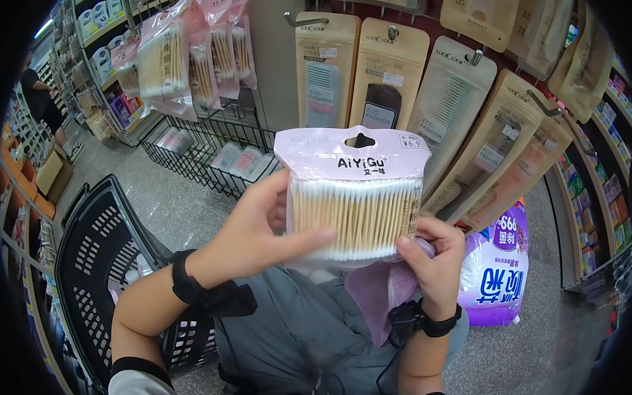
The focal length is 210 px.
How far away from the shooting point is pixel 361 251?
18.8 centimetres

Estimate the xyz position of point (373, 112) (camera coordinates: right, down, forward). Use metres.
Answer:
(0.066, -0.098, 0.227)

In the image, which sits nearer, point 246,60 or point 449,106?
point 449,106

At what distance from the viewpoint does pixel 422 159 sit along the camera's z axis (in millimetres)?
179

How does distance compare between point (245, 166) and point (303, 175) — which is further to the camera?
point (245, 166)

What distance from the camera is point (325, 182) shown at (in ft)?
0.554

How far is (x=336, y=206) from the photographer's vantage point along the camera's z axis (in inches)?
6.85

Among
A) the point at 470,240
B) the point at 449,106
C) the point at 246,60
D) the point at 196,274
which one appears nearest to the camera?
the point at 196,274

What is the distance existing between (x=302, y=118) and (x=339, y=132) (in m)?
0.135

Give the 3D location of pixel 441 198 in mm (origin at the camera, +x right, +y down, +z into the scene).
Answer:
(197, 3, 295)

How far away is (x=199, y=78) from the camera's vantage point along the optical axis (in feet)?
0.654

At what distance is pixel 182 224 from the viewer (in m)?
0.717

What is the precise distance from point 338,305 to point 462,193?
1.225ft

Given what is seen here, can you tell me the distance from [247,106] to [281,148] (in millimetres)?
244

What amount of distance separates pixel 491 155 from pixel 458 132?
2.24 inches

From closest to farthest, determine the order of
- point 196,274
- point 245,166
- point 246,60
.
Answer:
point 196,274
point 246,60
point 245,166

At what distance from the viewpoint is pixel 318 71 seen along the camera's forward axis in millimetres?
223

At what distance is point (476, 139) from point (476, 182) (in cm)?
7.3

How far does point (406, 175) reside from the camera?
0.173 meters

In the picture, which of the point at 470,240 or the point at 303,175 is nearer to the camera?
the point at 303,175

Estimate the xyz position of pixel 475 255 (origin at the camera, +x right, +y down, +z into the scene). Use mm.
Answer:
(442, 163, 455)

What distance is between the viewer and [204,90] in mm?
215

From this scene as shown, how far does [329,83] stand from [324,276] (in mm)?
467
